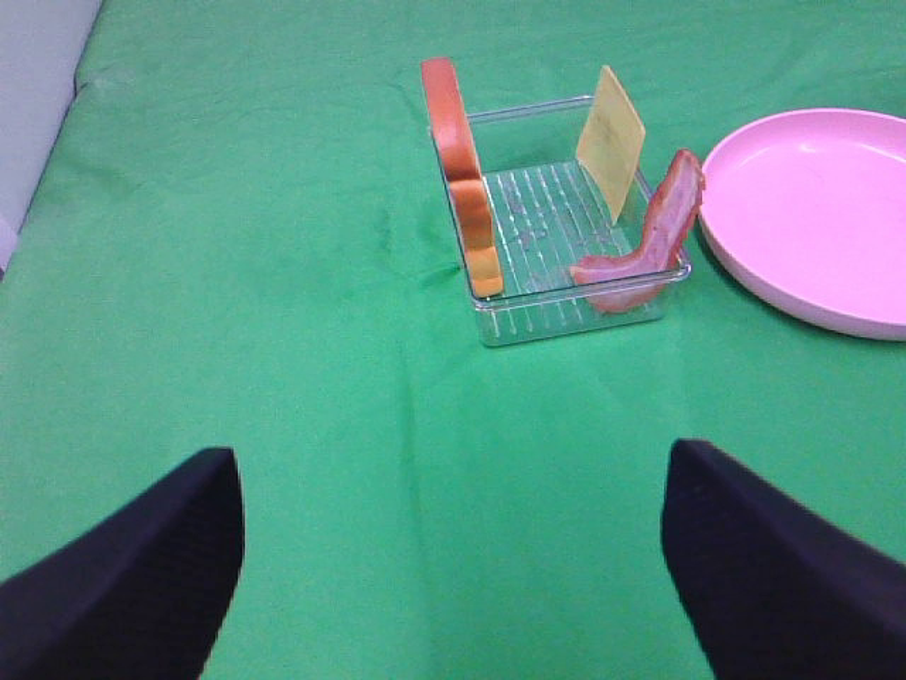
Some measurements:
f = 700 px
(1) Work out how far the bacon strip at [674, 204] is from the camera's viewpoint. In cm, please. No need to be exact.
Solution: Roughly 43 cm.
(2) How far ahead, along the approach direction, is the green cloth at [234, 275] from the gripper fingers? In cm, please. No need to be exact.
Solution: Roughly 38 cm.
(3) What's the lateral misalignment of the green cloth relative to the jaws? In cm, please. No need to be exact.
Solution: Left 15 cm.
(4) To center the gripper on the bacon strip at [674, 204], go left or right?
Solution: Right.
